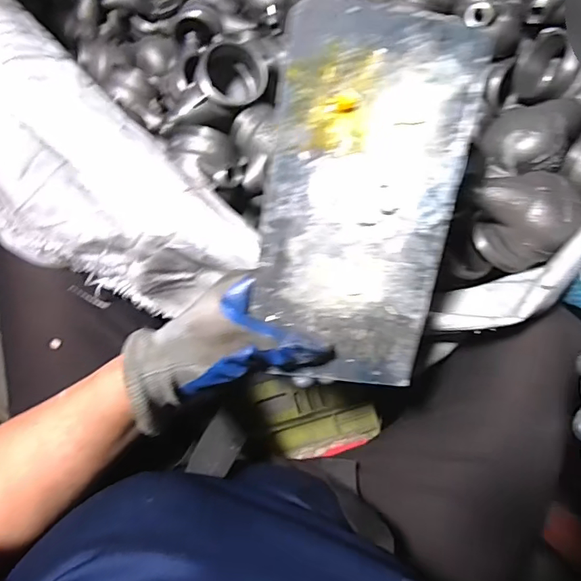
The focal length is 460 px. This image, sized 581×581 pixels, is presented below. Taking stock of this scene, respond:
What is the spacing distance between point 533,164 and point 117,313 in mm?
450

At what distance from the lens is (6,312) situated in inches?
17.59

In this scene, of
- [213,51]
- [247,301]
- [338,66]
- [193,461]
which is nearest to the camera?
[338,66]

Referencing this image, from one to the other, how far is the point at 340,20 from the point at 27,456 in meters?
0.320

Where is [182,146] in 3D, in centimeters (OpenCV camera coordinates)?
(-11.6, -15.5, 50.2)

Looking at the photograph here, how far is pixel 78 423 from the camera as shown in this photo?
0.303 metres

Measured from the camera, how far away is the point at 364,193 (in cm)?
29.0

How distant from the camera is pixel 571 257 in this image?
1.296 ft

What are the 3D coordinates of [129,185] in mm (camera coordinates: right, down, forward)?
(-129, -85, 378)

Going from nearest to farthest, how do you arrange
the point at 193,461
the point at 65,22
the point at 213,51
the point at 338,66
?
1. the point at 338,66
2. the point at 193,461
3. the point at 213,51
4. the point at 65,22

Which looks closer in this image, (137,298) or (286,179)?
(286,179)

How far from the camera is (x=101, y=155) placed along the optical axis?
371 millimetres

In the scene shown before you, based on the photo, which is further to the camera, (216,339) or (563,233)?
(563,233)

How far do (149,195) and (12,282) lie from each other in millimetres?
171

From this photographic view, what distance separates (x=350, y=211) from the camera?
0.294 metres

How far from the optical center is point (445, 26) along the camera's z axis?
262 mm

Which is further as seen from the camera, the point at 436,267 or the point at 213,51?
the point at 213,51

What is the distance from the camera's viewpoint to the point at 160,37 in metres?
0.738

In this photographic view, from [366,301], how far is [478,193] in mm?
180

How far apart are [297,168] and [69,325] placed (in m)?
0.285

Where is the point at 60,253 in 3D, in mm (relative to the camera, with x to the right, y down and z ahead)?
(-206, -34, 425)

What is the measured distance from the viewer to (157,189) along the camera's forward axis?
0.378m

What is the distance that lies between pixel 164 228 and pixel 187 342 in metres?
0.129
